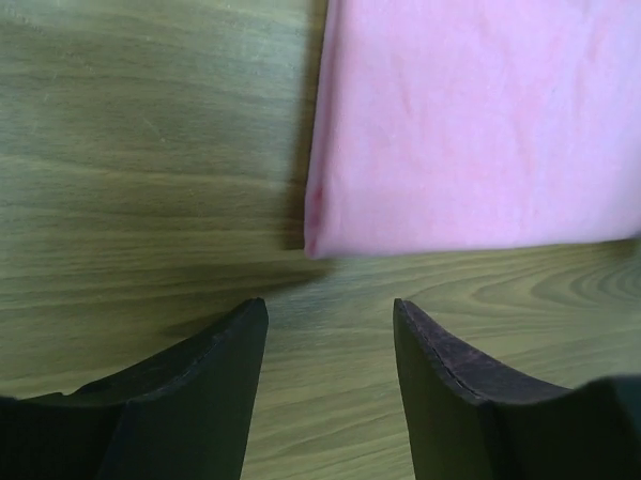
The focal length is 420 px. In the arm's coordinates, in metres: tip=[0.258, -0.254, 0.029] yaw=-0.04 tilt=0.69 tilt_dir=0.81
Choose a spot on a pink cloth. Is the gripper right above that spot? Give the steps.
Pink cloth: pixel (493, 123)
Going straight down, the gripper lands at: (310, 291)
Gap right in the image ≈ 0.077 m
Gap up in the image ≈ 0.060 m
Image right, in the arm's axes = (cos(yaw), sin(yaw)) = (cos(-0.04), sin(-0.04)) = (0.999, -0.040)
Image up, in the arm's axes = (-sin(yaw), cos(yaw)) = (0.040, 0.999)
Move = gap right · image right + gap up · image up = 0.077 · (0.999, -0.040) + 0.060 · (0.040, 0.999) = (0.079, 0.057) m
Goal = tip + move = (0.258, -0.254) + (0.079, 0.057) = (0.337, -0.197) m
Distance to move = √(0.079² + 0.057²) = 0.097 m
Lined up (within 0.02 m)? 0.097 ≥ 0.02, so no
